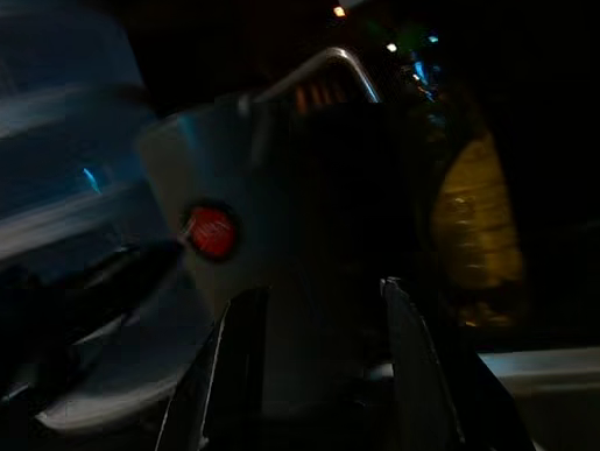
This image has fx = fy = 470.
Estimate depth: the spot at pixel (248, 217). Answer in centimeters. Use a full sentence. In camera coordinates, the spot at pixel (248, 217) has a depth of 31.8 cm.
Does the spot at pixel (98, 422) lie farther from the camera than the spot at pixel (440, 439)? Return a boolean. true
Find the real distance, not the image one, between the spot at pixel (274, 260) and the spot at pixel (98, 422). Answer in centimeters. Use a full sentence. The actual distance between the spot at pixel (274, 260) and the spot at pixel (98, 422) is close to 26.1 cm.
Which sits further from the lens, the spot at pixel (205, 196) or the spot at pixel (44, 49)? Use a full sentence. Comparing the spot at pixel (205, 196) and the spot at pixel (44, 49), the more distant object is the spot at pixel (44, 49).
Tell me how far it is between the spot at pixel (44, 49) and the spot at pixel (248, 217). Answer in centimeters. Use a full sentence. The straight-line distance between the spot at pixel (44, 49) and the spot at pixel (248, 217) is 30.2 cm.
